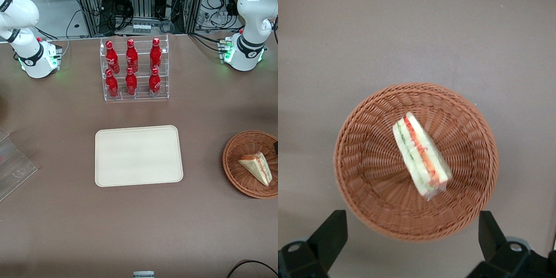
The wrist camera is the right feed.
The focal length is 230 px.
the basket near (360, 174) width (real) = 290 mm
